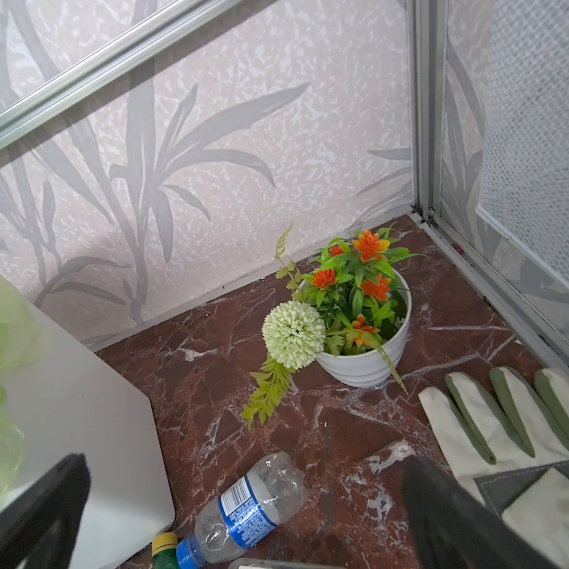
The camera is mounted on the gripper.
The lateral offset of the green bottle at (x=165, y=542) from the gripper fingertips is 0.08 meters left.
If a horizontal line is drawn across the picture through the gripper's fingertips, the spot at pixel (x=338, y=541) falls below it.
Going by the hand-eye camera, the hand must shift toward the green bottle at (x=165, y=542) down.
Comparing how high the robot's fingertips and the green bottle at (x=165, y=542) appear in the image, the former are higher.
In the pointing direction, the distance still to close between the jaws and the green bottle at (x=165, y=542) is 0.15 meters.
